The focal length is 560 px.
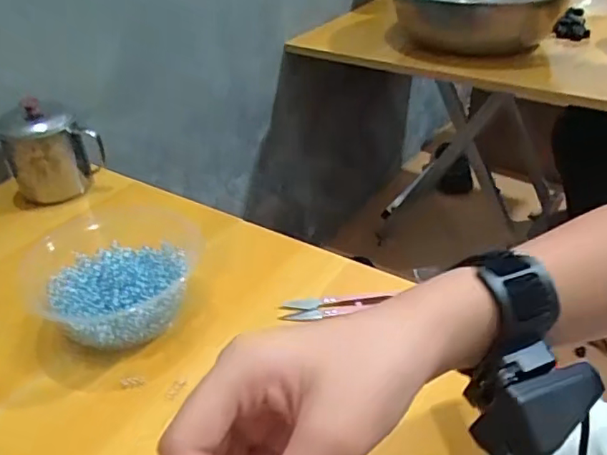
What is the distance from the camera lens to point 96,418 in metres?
0.385

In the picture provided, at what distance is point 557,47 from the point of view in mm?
962

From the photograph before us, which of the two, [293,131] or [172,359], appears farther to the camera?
[293,131]

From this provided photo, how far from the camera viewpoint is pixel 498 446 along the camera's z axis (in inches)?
9.34

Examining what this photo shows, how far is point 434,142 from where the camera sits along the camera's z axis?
71.58 inches

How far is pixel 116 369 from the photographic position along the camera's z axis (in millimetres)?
408

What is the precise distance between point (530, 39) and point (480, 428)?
2.763 ft

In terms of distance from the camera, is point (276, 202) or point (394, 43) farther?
point (276, 202)

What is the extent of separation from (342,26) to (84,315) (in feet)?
2.546

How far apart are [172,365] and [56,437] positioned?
0.088m

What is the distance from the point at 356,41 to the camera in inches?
40.94

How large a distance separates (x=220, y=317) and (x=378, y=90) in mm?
1181

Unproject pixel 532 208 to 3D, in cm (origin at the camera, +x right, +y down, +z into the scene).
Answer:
(60.5, -5.0, 147.9)

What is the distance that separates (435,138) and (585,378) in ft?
5.304

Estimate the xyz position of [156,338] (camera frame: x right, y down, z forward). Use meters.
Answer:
(-0.109, 0.082, 0.415)

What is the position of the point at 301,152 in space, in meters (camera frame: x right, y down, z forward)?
(-0.004, -0.168, 1.263)

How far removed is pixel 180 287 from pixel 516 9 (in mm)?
700

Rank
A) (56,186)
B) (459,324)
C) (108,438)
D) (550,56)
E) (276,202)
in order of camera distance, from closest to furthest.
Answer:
(459,324) → (108,438) → (56,186) → (550,56) → (276,202)

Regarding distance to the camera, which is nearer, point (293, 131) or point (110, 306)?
point (110, 306)

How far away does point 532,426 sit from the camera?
230 millimetres

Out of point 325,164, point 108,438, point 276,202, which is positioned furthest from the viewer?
point 325,164

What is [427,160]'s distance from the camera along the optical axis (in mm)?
1618

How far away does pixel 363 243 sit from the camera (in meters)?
1.318
